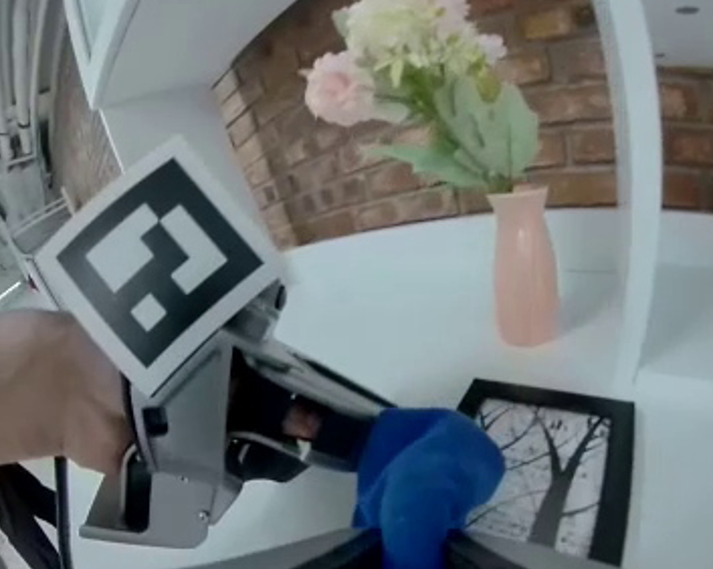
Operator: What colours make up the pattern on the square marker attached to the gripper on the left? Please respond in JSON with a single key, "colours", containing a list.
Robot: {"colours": ["black", "white"]}
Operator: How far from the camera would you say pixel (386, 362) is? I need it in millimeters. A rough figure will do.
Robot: 290 mm.
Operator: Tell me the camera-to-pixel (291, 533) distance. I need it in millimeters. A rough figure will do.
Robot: 150 mm.
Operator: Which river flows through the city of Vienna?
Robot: The Danube
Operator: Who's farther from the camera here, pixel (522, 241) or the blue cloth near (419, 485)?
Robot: Pixel (522, 241).
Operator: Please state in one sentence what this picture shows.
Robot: The picture shows grippers and a blue cloth over a white surface, on which a vase of flowers and a framed picture have been placed.
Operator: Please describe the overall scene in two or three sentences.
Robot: A pink vase holding pale flowers and green leaves stands on a white surface in front of a brick-patterned wall. A black-framed picture of a bare tree lies near it, partly covered by a blue cloth. A hand is visible on the left beside a grey gripper device bearing a square black-and-white marker.
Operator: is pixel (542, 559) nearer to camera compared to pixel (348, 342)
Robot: Yes.
